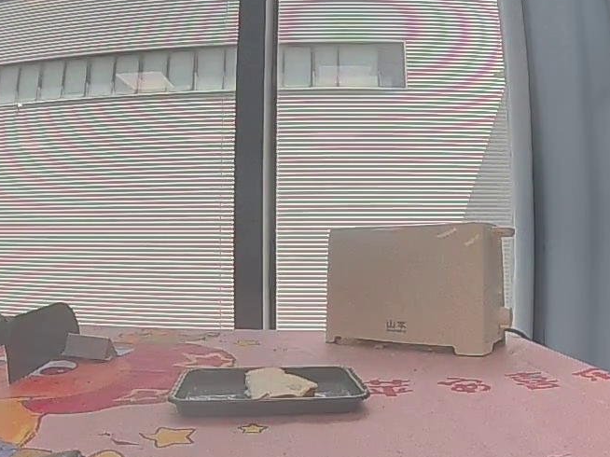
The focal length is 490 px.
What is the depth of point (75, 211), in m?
1.151
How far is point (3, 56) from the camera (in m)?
1.183
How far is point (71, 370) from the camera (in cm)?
46.4
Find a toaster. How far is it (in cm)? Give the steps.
Position in the image: (426, 286)
Opposite edges: (327, 284), (503, 289)
Size in pixels = sqrt((503 - 327)^2 + (289 - 284)^2) = 176 px
Real size: about 22.9 cm
Distance = focal length * real size / size in pixels = 490 * 22.9 / 176 = 63.8 cm
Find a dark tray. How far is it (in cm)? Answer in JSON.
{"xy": [197, 396], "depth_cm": 38.4}
